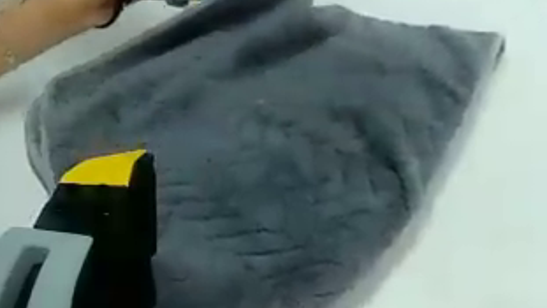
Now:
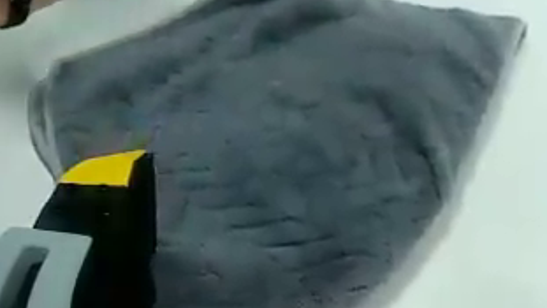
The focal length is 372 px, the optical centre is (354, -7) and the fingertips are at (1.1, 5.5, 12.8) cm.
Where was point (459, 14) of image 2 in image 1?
[438, 31]
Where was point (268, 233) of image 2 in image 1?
[244, 243]
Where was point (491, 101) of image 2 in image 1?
[465, 115]
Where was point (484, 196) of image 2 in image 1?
[458, 207]
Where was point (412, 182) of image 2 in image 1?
[381, 195]
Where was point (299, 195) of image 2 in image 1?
[274, 208]
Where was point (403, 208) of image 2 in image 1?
[371, 220]
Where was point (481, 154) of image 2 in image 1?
[452, 166]
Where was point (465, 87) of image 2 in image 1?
[438, 102]
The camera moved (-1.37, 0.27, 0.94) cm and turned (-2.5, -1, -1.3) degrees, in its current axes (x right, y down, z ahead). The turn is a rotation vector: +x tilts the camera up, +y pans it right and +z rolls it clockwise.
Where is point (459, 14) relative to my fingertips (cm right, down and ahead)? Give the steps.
Match in image 1: (438, 31)
Lens distortion: too large to triangulate
Estimated depth ~ 37.2 cm
Right of the camera ~ 10.9 cm
Down from the camera ~ 2.2 cm
Offset = (right, down, depth) - fingertips = (10.9, 2.2, 37.2) - (1.1, 5.5, 12.8) = (9.8, -3.3, 24.4) cm
Is that point where the fingertips would close? no
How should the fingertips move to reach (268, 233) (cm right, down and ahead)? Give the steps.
Match in image 1: (244, 243)
Lens distortion: too large to triangulate
Estimated depth ~ 14.1 cm
Right of the camera ~ -3.9 cm
Down from the camera ~ 10.9 cm
Offset = (right, down, depth) - fingertips = (-3.9, 10.9, 14.1) - (1.1, 5.5, 12.8) = (-5.0, 5.4, 1.3) cm
Is that point where the fingertips would close? no
